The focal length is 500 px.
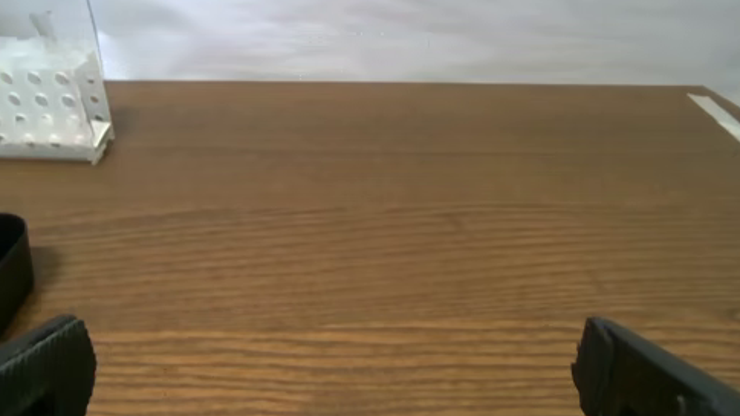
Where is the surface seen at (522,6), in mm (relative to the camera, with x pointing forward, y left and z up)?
(594, -179, 238)

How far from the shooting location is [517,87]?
64.9cm

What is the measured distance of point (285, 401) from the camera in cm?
26.7

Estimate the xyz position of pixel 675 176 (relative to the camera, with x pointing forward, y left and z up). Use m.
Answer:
(0.499, -0.293, 0.031)

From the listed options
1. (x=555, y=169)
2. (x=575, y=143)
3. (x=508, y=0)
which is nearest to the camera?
(x=555, y=169)

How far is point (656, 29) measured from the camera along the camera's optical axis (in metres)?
0.639

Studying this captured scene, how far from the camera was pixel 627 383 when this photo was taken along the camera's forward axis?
8.1cm

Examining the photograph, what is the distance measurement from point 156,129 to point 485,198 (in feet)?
1.067

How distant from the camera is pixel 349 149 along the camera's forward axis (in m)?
0.489

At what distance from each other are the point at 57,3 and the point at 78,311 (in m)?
0.391

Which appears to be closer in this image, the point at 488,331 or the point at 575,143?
the point at 488,331

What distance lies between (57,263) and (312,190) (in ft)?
0.654

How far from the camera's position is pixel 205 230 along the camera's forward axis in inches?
14.66

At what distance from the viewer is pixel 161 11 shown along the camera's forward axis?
53.4cm

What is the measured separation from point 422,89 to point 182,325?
1.390 feet

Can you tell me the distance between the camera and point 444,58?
62.0 cm

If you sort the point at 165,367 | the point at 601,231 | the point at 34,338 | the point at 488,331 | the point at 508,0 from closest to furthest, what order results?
1. the point at 34,338
2. the point at 165,367
3. the point at 488,331
4. the point at 601,231
5. the point at 508,0

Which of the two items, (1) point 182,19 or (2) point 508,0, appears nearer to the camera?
(1) point 182,19

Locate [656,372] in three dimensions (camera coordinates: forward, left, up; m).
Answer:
(0.076, -0.042, -0.024)

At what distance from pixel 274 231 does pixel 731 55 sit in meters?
0.660

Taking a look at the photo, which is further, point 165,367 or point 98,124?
point 98,124

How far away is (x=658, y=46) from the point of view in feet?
2.141

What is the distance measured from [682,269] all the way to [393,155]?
25.1cm
